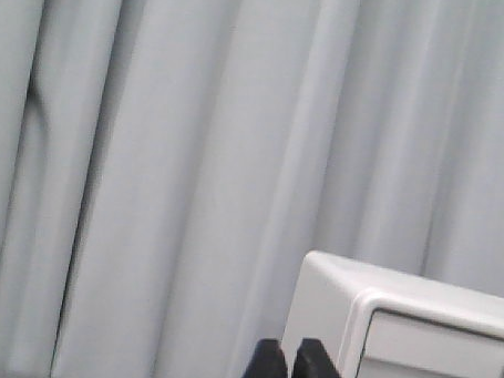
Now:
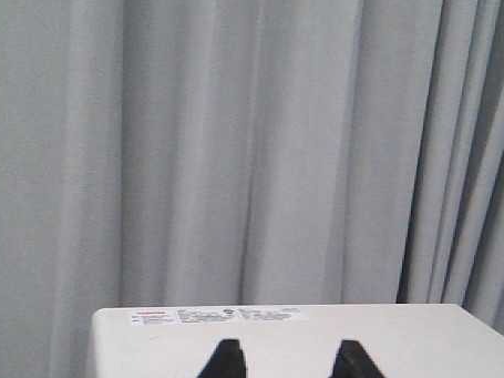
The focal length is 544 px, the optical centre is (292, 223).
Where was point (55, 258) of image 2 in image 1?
[255, 252]
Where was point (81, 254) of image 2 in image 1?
[280, 244]
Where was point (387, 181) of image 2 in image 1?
out of view
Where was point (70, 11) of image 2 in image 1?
[307, 39]
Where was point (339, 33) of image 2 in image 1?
out of view
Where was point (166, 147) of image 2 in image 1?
[363, 166]
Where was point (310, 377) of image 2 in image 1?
out of view
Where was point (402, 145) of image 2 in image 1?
out of view
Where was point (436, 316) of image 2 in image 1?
out of view
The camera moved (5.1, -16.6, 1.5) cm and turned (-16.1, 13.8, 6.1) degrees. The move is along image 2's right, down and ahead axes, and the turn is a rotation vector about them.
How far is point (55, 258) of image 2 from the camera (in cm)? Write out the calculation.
In image 1: (255, 252)
Lens distortion: small
With the camera's turn undone = (255, 252) rotated by (16.1, -13.8, -6.1) degrees = (110, 106)
Parallax in y = 106 − 258 = -152 px
Pixels from centre = 106 − 223 = -117 px
Depth = (focal length × move down − pixels from centre × move ahead) ÷ parallax = (544 × (-16.6) − (-117) × 1.5) ÷ (-152) = (-9030.4 − (-175.5)) ÷ (-152) = -8854.9 ÷ (-152) = 58.3 cm
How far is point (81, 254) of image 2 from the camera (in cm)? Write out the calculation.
In image 1: (280, 244)
Lens distortion: small
With the camera's turn undone = (280, 244) rotated by (16.1, -13.8, -6.1) degrees = (136, 95)
Parallax in y = 95 − 254 = -159 px
Pixels from centre = 95 − 223 = -128 px
Depth = (focal length × move down − pixels from centre × move ahead) ÷ parallax = (544 × (-16.6) − (-128) × 1.5) ÷ (-159) = (-9030.4 − (-192)) ÷ (-159) = -8838.4 ÷ (-159) = 55.6 cm
